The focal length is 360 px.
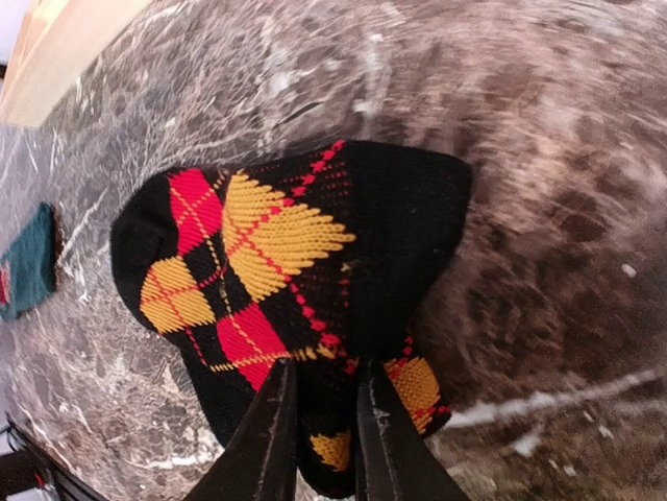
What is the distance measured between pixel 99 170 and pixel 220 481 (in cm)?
22.8

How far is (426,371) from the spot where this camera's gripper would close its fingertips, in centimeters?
3.5

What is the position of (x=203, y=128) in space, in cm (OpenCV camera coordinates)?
(-5.5, -5.7, 15.2)

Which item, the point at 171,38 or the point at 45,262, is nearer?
the point at 171,38

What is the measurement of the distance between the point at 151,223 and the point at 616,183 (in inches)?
6.97

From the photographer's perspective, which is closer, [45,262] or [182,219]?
[182,219]

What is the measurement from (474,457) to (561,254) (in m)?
0.069

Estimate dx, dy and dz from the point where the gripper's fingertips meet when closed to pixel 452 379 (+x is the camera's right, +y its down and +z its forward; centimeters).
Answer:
(3.9, 0.9, 2.0)

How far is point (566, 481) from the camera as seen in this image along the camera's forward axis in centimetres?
8.0

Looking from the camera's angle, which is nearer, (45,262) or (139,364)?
(139,364)

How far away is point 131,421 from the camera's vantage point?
187 millimetres

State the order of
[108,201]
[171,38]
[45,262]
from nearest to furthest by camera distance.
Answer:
[171,38], [108,201], [45,262]

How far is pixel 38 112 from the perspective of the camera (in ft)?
0.858

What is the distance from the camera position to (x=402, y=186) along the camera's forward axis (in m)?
0.086

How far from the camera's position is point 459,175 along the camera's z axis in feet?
0.308

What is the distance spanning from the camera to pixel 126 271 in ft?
0.497

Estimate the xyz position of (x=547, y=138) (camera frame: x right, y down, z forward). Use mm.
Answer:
(66, -33, 87)

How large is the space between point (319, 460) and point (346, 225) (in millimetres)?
57

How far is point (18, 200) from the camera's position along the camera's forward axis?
1.055ft

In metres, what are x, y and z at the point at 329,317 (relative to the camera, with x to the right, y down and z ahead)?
(0.002, 0.015, 0.079)

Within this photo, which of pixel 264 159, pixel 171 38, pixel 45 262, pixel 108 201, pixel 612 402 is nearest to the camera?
pixel 612 402

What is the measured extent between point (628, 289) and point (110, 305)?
0.248 metres

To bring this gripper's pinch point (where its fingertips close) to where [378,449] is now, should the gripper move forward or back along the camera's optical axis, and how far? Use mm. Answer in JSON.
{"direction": "back", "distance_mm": 29}

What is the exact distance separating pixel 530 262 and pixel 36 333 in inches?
16.15

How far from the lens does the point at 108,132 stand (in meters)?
0.199

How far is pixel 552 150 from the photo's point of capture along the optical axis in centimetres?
8.6

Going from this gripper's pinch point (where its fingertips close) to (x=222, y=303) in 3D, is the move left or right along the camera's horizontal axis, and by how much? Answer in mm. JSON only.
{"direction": "left", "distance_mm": 36}
